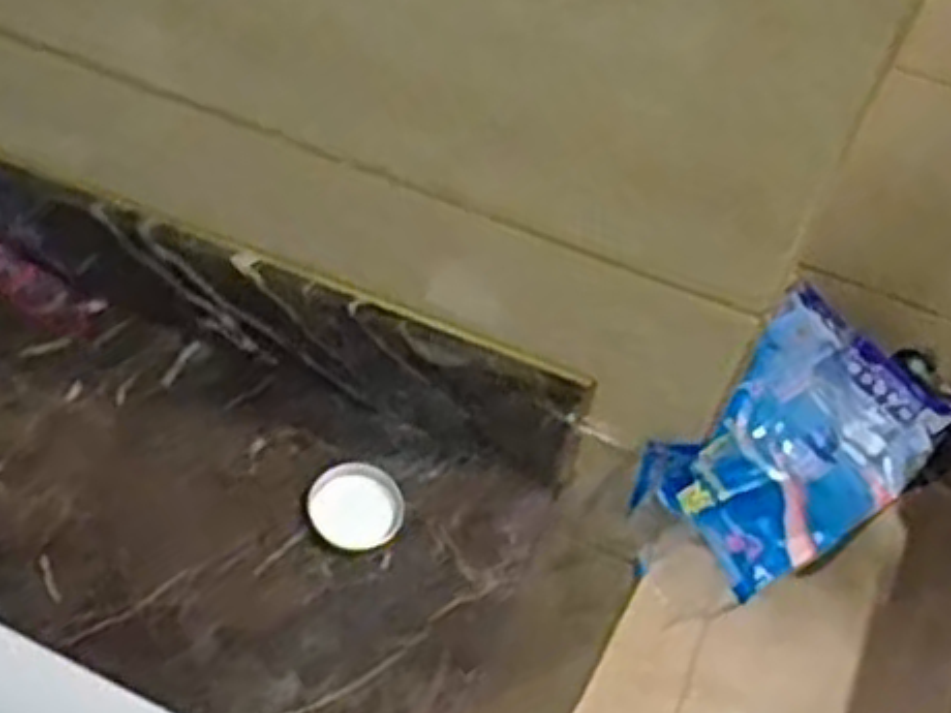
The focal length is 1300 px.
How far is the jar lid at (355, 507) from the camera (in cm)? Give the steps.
Opposite edges: (305, 506), (406, 507)
Actual span ≈ 6.4 cm
Span in pixels = sqrt((406 - 305)^2 + (507 - 506)^2) = 101 px
Distance from the camera = focal length * actual span / span in pixels = 1300 * 6.4 / 101 = 82.4 cm
